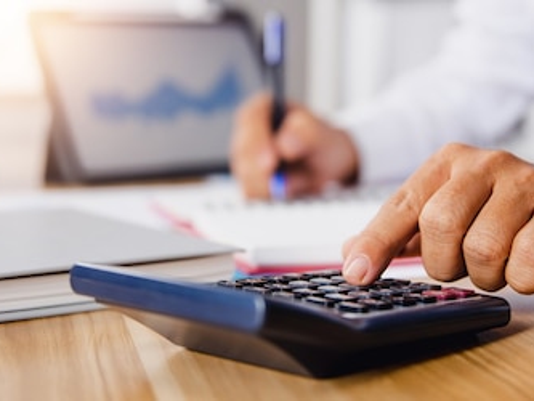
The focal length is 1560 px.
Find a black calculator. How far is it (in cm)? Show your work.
Position in the image: (302, 316)
Edges: (74, 291), (504, 323)
Size in pixels = √((504 - 74)² + (323 - 291)²) = 431 px
Actual size ≈ 19.0 cm
Depth = focal length · actual size / size in pixels = 1560 · 19.0 / 431 = 68.8 cm
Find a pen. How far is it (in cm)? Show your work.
Position in the image: (276, 89)
Edges: (273, 12), (279, 199)
Size in pixels = √((279 - 273)² + (199 - 12)²) = 187 px
Actual size ≈ 14.3 cm
Depth = focal length · actual size / size in pixels = 1560 · 14.3 / 187 = 119.3 cm
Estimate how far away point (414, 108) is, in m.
1.323
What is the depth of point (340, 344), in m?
0.675
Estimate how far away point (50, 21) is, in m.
1.297
